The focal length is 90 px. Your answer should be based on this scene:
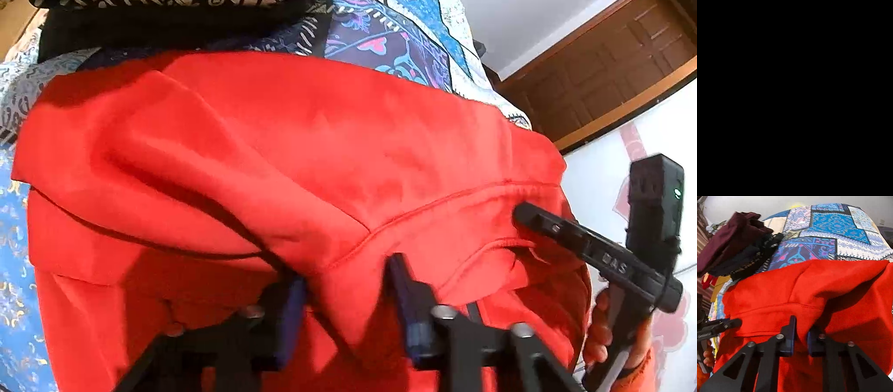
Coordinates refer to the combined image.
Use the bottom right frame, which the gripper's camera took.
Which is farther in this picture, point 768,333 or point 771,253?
point 771,253

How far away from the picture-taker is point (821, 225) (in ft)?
1.113

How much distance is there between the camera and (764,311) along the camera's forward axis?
6.13 inches

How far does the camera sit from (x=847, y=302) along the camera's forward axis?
11.3cm

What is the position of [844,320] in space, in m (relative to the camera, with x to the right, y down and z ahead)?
(0.066, 0.035, 0.108)

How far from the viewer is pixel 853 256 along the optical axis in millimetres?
203

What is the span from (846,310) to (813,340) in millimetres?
67

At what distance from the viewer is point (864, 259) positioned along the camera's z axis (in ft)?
0.623

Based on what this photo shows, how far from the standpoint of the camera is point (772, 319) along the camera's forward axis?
147mm

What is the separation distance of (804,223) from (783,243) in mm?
224

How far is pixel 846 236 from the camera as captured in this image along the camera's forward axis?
24.7 centimetres

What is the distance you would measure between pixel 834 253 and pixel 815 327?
0.213 meters

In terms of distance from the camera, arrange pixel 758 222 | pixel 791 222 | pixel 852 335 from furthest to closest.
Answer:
pixel 791 222 → pixel 758 222 → pixel 852 335

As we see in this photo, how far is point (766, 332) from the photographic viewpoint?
0.148 meters

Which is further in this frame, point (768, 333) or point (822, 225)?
point (822, 225)

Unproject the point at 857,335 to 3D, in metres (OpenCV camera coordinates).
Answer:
(0.081, 0.055, 0.092)

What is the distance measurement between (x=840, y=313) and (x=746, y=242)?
0.273m
